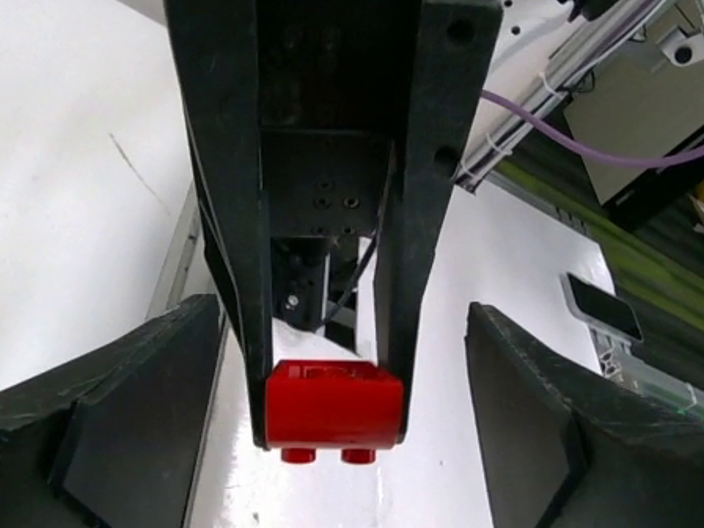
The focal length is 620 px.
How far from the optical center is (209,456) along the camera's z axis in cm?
44.2

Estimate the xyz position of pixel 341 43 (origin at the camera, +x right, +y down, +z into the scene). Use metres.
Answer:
(-0.003, -0.059, 0.164)

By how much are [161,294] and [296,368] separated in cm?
37.1

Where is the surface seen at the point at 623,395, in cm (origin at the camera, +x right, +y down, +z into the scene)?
(3.9, 1.9, 8.9)

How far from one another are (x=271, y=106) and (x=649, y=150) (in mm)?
3643

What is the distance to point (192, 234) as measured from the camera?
1.841ft

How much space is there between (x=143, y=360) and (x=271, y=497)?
0.381 meters

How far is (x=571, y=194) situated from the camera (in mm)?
3368

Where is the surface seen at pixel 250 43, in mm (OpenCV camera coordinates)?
(-24, -53, 147)

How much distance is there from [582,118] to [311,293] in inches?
143.59

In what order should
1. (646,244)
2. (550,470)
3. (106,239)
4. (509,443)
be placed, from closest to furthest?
1. (550,470)
2. (509,443)
3. (106,239)
4. (646,244)

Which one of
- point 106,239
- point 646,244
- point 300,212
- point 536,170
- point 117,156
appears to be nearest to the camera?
point 300,212

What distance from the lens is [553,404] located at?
8.4 cm

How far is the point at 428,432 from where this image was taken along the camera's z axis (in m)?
0.581

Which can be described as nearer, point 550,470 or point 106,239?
point 550,470

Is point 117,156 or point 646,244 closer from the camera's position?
point 117,156

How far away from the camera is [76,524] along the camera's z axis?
0.268ft

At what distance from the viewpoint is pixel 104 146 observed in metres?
0.560

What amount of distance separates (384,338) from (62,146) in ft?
1.493

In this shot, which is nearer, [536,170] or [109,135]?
[109,135]

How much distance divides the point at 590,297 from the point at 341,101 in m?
0.806

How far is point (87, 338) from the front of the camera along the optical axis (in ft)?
1.469

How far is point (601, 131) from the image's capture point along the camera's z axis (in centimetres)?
365.4
